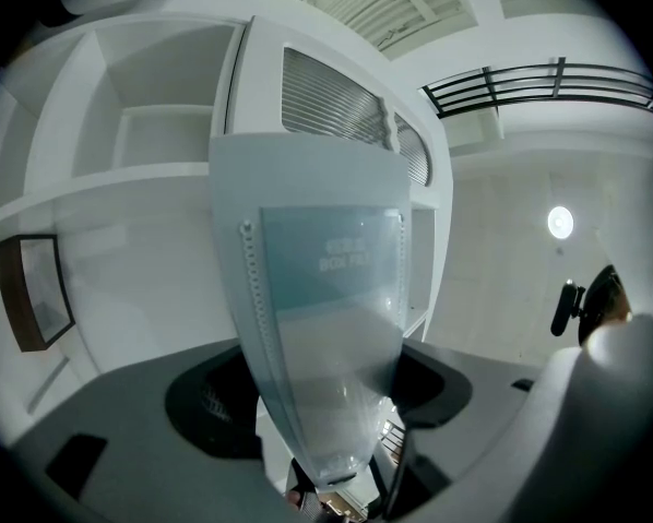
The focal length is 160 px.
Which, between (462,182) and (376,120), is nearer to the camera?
(376,120)

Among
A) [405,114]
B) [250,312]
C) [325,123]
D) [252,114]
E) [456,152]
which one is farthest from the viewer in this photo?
[456,152]

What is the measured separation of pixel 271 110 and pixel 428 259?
2.080 ft

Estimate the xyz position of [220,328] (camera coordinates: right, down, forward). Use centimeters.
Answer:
(-27.6, 17.6, 36.7)

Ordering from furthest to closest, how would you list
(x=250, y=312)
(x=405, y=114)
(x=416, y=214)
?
(x=416, y=214), (x=405, y=114), (x=250, y=312)

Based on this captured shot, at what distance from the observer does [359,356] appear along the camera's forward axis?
0.072 m

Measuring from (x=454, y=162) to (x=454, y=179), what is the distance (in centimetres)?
35.8

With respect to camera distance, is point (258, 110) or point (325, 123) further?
point (325, 123)

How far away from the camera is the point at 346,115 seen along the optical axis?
224 millimetres

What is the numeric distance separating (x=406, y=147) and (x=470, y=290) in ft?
12.165

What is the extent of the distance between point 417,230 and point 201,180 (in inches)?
25.52

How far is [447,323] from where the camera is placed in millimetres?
3080

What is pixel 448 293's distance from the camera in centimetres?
308.8

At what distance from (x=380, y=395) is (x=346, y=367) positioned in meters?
0.043

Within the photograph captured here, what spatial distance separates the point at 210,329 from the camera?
0.352m

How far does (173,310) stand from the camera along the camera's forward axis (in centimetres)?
29.2

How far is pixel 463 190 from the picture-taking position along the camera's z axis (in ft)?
8.596

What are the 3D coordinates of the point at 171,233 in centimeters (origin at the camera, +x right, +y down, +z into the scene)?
(-33.8, -6.1, 27.6)

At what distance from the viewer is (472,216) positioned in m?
2.624

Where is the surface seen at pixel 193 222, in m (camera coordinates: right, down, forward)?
(-0.296, -0.087, 0.301)

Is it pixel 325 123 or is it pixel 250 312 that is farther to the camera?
pixel 325 123

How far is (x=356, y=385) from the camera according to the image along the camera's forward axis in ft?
0.248

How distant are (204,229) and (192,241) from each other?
39mm
